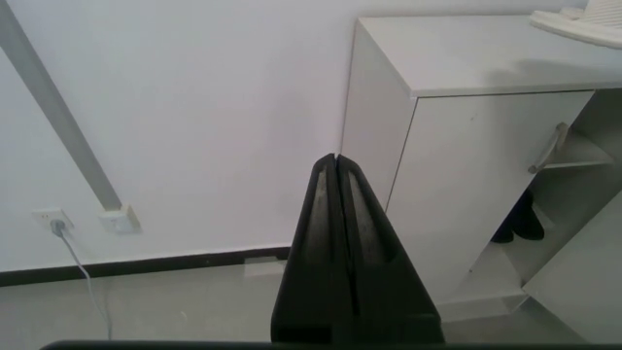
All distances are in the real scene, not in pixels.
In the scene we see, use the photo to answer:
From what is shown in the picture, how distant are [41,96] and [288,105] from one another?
1.592ft

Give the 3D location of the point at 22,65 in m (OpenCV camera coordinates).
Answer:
(-0.526, -0.205, 0.584)

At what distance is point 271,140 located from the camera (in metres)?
0.78

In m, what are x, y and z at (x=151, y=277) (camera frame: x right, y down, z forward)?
(-0.536, 0.337, 1.073)

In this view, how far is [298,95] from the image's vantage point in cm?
70.3

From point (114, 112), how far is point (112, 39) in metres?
0.16

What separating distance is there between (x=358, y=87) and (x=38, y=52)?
59.2 cm

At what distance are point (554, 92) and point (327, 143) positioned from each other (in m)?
0.48

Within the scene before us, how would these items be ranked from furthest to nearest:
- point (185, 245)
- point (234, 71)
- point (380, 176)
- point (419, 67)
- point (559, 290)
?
point (185, 245) > point (559, 290) > point (234, 71) > point (380, 176) > point (419, 67)

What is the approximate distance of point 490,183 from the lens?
528mm

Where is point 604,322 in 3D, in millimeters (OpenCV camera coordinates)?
(721, 355, 778)

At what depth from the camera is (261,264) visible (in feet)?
3.65

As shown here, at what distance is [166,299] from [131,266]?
0.530ft

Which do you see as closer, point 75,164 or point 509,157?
point 509,157

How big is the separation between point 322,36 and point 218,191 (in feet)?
1.58

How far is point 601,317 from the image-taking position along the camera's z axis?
78.2 cm

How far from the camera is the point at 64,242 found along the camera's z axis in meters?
0.93

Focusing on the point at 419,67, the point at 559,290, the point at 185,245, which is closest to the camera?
the point at 419,67

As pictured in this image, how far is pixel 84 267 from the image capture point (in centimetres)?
102.1

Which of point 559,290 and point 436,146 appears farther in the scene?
point 559,290

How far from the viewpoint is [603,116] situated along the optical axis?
2.253 feet

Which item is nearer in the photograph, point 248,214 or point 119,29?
point 119,29

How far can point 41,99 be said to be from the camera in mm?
623
